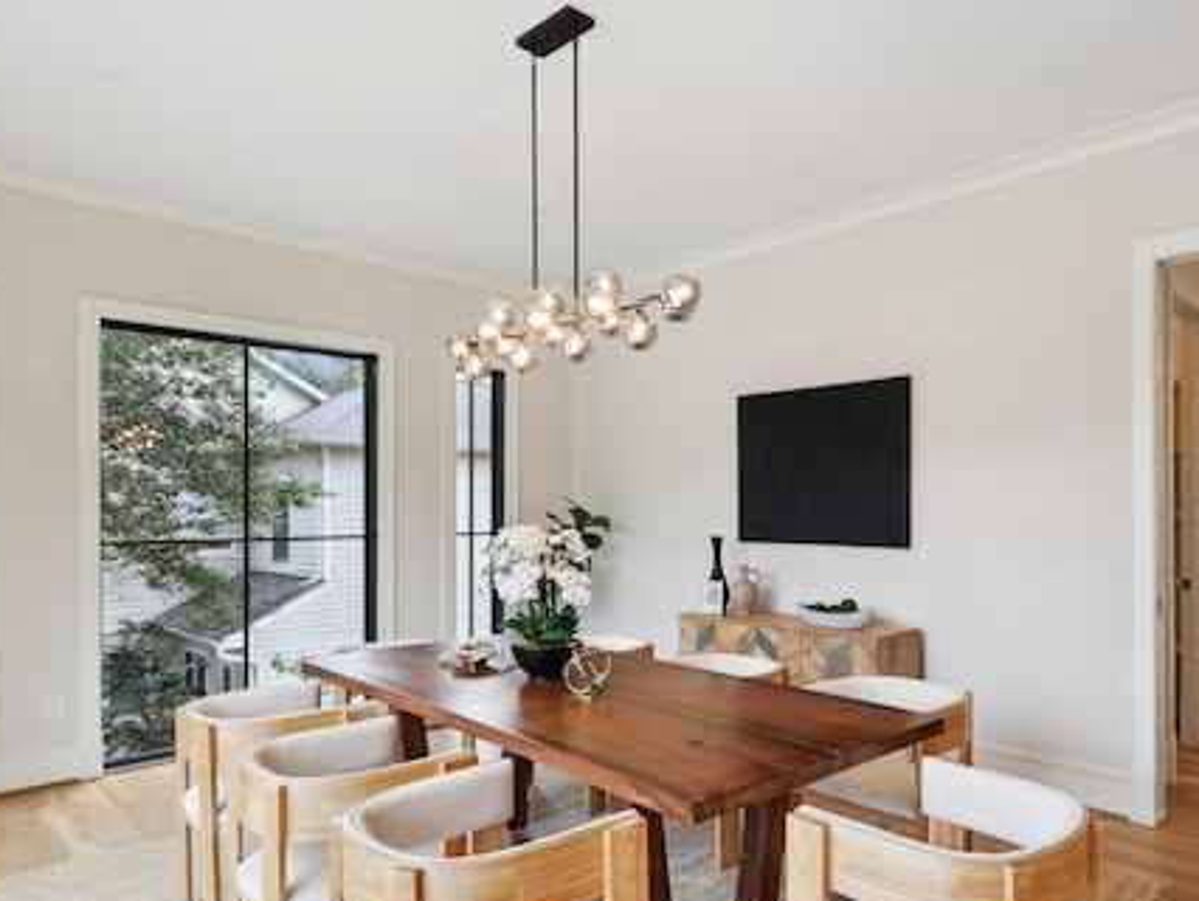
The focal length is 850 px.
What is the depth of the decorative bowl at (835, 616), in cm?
428.9
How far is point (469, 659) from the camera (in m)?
3.168
